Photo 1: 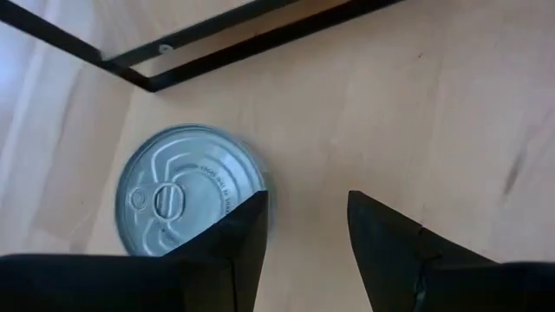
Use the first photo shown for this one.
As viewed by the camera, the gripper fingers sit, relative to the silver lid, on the right.
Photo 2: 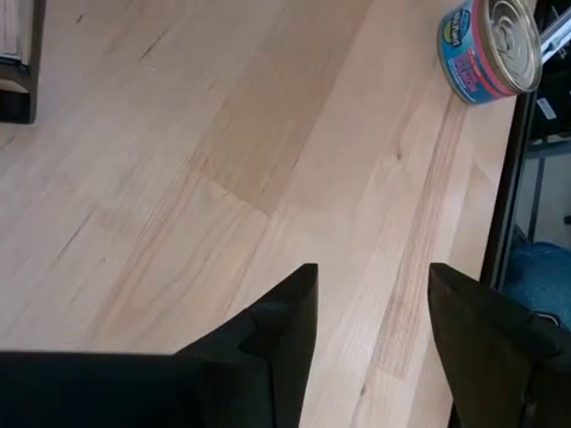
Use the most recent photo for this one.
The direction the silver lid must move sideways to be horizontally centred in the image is left.
